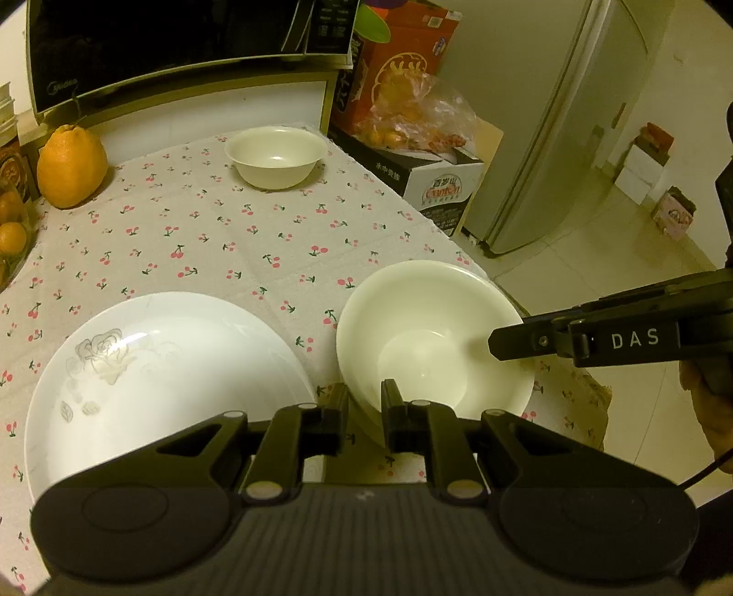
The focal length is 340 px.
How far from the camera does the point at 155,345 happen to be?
0.594 feet

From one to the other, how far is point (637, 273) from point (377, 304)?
5.098ft

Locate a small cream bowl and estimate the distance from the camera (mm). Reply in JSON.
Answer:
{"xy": [276, 155], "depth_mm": 376}

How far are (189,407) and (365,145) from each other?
63.7 centimetres

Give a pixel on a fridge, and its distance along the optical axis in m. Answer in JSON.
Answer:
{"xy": [563, 114], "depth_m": 0.534}

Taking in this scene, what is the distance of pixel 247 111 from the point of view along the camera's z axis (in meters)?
0.438

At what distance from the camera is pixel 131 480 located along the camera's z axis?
53 mm

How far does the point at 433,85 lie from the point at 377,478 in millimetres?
722

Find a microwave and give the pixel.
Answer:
(160,41)

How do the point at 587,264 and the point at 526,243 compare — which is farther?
the point at 587,264

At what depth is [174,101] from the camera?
353 mm

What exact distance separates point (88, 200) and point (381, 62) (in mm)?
590

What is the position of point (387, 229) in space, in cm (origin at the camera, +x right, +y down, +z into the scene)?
(2.4, -8.3, 33.7)

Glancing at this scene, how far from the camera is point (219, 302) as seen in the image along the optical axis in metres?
0.184

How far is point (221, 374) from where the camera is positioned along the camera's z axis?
18.7cm

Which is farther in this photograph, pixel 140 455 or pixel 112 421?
pixel 112 421

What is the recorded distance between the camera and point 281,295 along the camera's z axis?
26.0 cm

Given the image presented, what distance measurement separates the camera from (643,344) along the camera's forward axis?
0.303 feet

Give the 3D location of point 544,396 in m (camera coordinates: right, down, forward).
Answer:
(0.147, 0.069, 0.243)

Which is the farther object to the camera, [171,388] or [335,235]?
[335,235]
